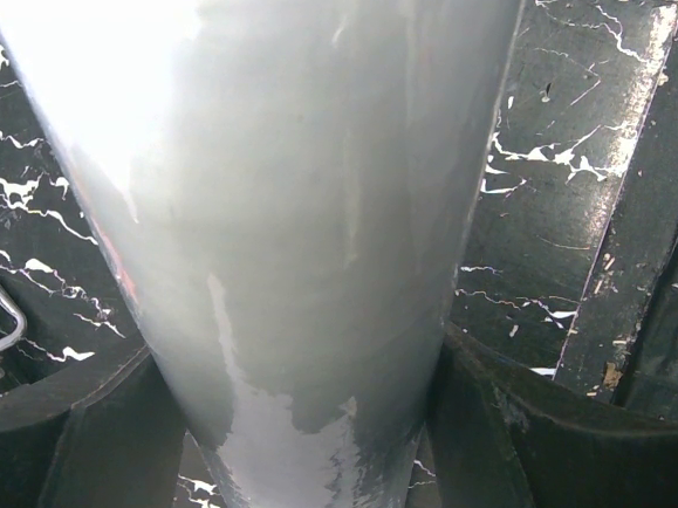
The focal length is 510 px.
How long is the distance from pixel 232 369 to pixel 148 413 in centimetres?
3.3

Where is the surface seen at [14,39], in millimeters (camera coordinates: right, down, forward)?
(-36, -24, 55)

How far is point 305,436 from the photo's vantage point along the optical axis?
3.69 inches

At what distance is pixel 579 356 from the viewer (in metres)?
0.282

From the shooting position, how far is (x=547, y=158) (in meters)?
0.272

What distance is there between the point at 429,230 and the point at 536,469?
3.6 cm

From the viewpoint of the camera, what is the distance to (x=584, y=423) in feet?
0.226

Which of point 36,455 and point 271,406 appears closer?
point 36,455

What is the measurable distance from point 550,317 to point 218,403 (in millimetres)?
233

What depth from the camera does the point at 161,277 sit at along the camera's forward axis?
0.234ft

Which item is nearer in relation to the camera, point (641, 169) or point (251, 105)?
point (251, 105)

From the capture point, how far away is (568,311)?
0.277 meters

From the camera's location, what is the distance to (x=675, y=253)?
0.266 metres

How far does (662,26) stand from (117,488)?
0.974 ft

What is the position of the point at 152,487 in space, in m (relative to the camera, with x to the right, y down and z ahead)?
(-0.040, 0.050, 0.105)

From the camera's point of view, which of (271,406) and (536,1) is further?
(536,1)

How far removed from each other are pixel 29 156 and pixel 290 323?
38.0 centimetres

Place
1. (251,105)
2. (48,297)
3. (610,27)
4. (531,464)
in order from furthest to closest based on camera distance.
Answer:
1. (48,297)
2. (610,27)
3. (531,464)
4. (251,105)

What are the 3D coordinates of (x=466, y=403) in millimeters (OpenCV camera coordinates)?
(25, 30, 102)

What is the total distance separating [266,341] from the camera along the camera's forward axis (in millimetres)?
75

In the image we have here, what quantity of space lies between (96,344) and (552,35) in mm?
356

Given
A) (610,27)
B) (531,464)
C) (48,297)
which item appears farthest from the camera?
(48,297)

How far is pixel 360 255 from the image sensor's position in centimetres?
6.7
